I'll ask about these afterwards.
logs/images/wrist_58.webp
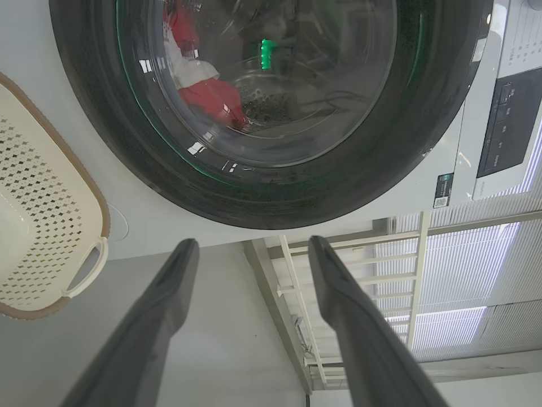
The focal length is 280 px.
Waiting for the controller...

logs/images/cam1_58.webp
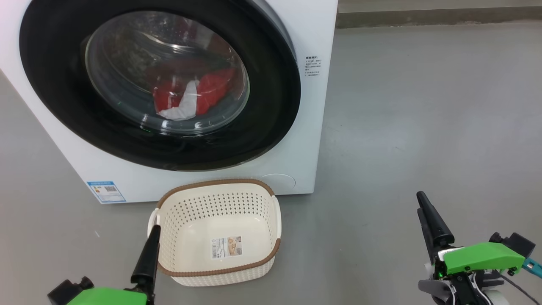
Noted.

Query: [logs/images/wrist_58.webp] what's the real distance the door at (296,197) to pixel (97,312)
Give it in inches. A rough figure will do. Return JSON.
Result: {"result_in": 20}
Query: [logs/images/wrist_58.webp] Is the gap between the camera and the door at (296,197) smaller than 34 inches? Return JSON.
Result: {"result": true}
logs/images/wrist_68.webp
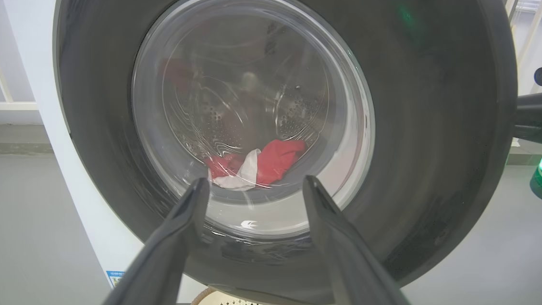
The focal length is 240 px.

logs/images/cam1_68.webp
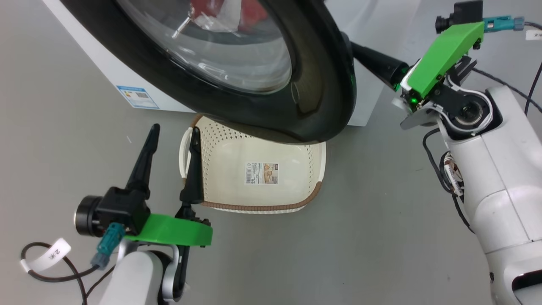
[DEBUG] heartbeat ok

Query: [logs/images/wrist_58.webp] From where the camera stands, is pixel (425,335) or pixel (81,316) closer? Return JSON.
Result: {"result": "pixel (81,316)"}
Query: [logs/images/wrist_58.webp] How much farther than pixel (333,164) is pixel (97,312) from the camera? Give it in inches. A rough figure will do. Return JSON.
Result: {"result_in": 6}
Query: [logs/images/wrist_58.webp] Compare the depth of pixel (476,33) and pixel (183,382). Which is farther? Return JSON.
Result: {"result": "pixel (183,382)"}
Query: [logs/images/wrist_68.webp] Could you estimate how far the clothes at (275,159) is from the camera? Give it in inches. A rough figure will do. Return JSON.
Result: {"result_in": 18}
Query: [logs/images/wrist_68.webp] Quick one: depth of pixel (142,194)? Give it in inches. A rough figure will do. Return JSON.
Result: {"result_in": 14}
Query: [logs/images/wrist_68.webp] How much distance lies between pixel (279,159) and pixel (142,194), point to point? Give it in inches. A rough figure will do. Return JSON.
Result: {"result_in": 10}
